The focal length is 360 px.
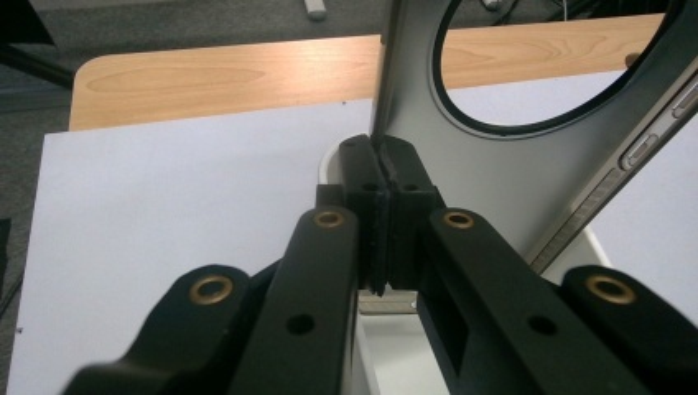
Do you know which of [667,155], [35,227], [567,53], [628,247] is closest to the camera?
[35,227]

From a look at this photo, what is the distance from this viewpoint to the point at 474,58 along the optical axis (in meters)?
0.352

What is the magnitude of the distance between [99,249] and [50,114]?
3.629 feet

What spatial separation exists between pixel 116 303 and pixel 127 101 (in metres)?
0.168

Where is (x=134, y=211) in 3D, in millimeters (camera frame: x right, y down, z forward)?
(-127, 9, 211)

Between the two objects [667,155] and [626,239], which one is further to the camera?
[667,155]

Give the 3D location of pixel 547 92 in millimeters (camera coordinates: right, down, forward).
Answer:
(175, -91, 309)

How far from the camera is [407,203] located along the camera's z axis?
0.088 meters

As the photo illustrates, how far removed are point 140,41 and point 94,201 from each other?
3.872 feet

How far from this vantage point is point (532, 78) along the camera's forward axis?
0.350 meters

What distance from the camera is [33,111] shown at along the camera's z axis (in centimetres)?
100.1

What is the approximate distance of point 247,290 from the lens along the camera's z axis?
65 mm

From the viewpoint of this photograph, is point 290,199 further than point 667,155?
No

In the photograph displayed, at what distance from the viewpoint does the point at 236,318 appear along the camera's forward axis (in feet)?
0.192

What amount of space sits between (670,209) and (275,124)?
299mm

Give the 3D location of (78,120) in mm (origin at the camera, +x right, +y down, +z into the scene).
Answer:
(-200, -57, 263)

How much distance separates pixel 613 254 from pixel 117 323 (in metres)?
0.303

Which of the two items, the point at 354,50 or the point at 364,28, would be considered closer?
the point at 354,50

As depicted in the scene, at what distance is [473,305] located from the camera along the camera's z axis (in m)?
0.061

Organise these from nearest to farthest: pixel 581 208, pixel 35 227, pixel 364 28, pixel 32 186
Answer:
pixel 581 208, pixel 35 227, pixel 32 186, pixel 364 28

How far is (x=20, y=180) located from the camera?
90.6 cm

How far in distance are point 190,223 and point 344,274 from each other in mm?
173

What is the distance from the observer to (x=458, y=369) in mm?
70
